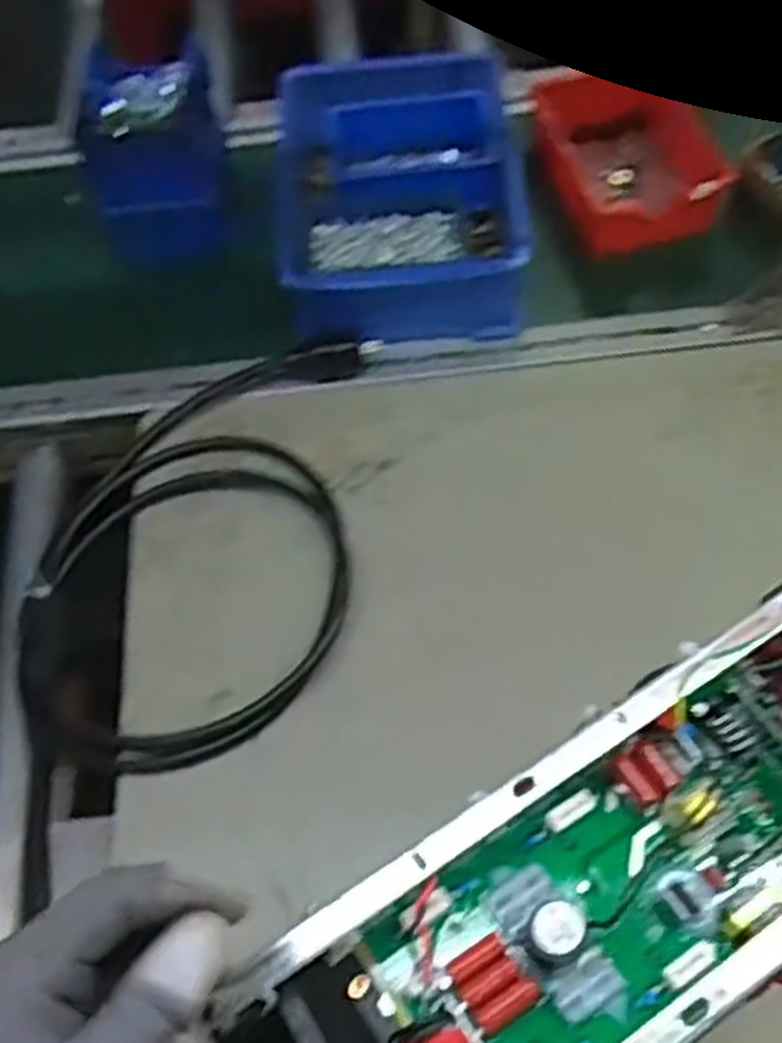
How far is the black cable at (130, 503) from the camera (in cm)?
75.3
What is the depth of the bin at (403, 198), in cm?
85.9
